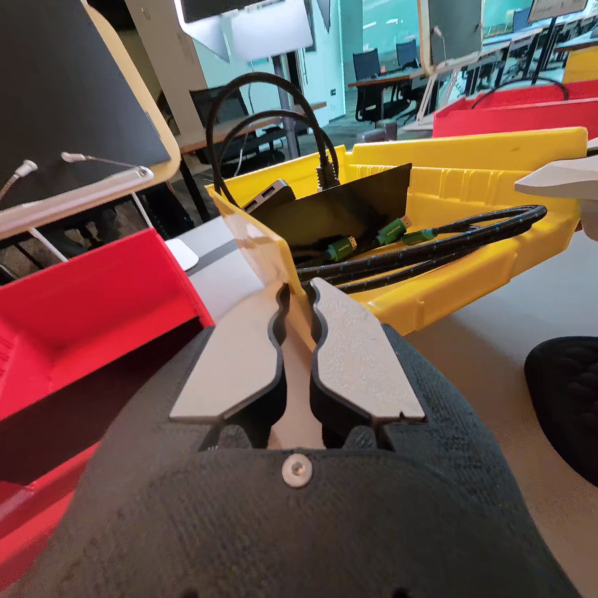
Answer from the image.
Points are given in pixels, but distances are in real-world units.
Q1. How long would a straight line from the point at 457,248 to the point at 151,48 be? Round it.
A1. 645cm

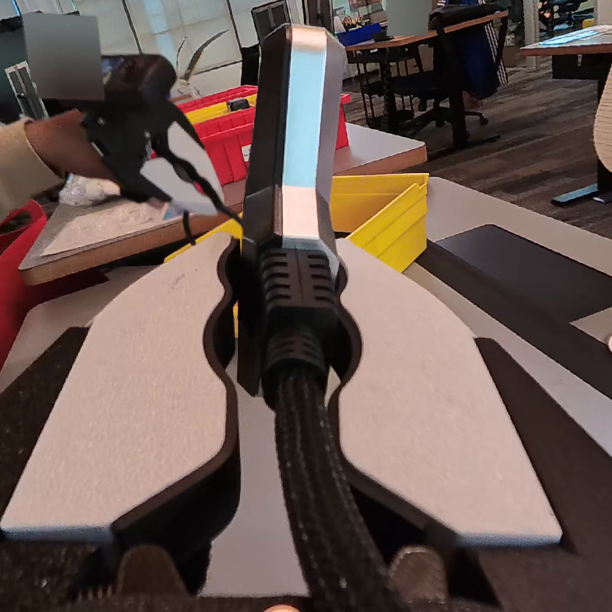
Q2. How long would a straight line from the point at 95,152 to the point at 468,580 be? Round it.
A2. 49cm

